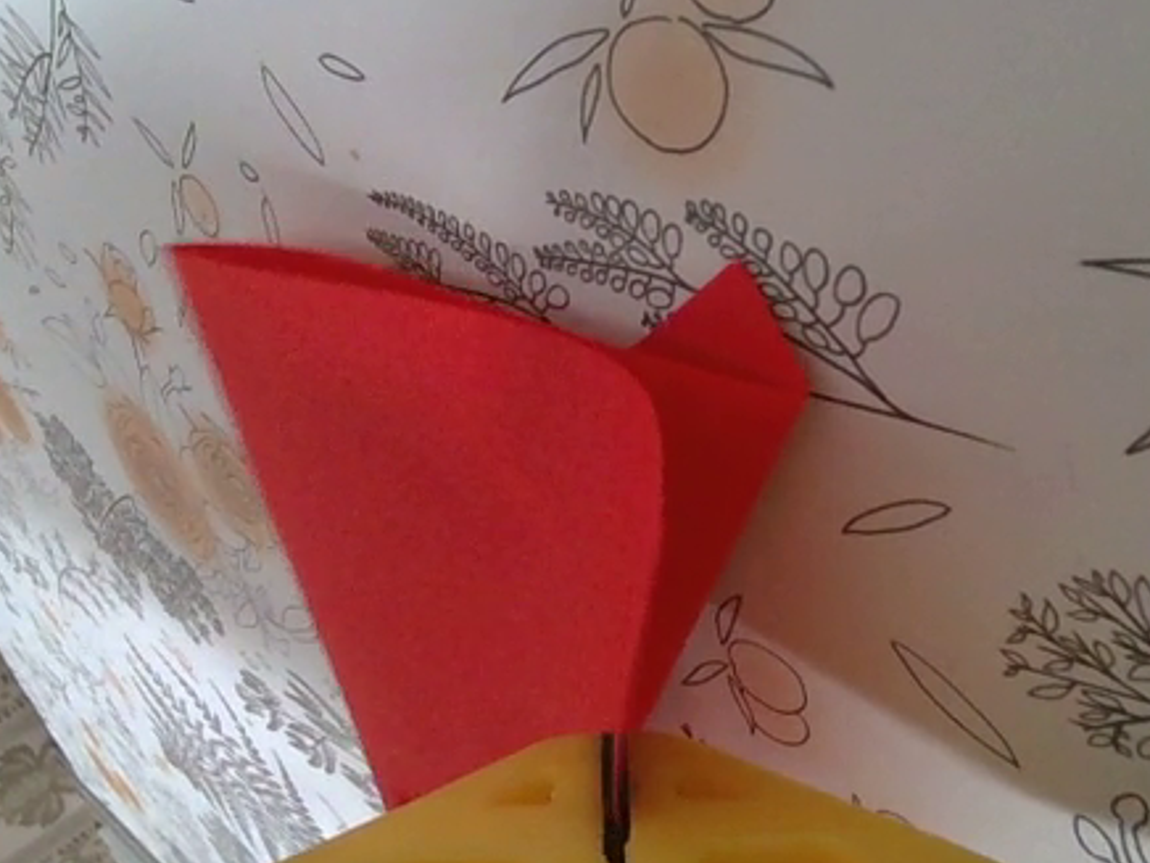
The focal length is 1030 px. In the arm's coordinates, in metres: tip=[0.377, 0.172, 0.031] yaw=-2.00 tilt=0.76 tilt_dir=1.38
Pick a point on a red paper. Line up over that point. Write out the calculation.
Red paper: at (507, 497)
Spot straight below the gripper: (747, 652)
Gap right in the image ≈ -0.026 m
Gap up in the image ≈ 0.011 m
Image right, in the arm's axes = (cos(yaw), sin(yaw)) = (cos(-2.00), sin(-2.00)) = (-0.416, -0.909)
Image up, in the arm's axes = (-sin(yaw), cos(yaw)) = (0.909, -0.416)
Move = gap right × image right + gap up × image up = -0.026 × (-0.416, -0.909) + 0.011 × (0.909, -0.416) = (0.021, 0.019) m
Goal = tip + move = (0.377, 0.172) + (0.021, 0.019) = (0.398, 0.191) m
Distance to move = √(0.021² + 0.019²) = 0.028 m
Lined up before the move (within 0.02 m)? 0.028 ≥ 0.02, so no
